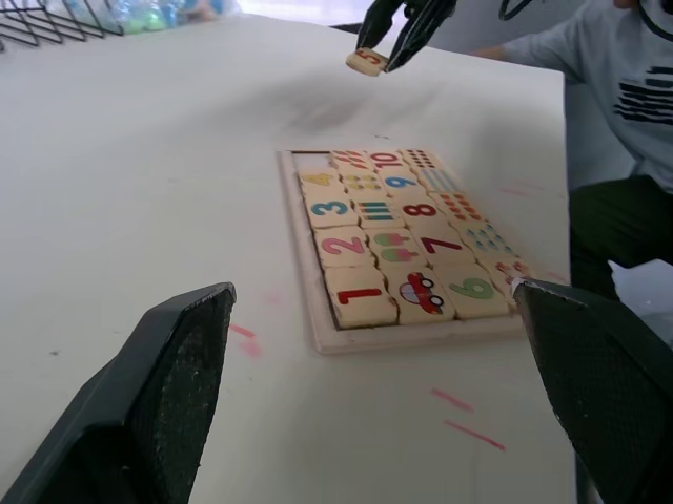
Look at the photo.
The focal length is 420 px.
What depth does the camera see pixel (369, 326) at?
By my estimate, pixel (369, 326) is 17.8 cm from the camera.
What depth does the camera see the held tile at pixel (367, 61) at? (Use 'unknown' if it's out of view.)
The camera is separated from the held tile at pixel (367, 61) by 32.5 cm.
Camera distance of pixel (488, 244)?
Measured from the camera, pixel (488, 244) is 23.6 cm away.
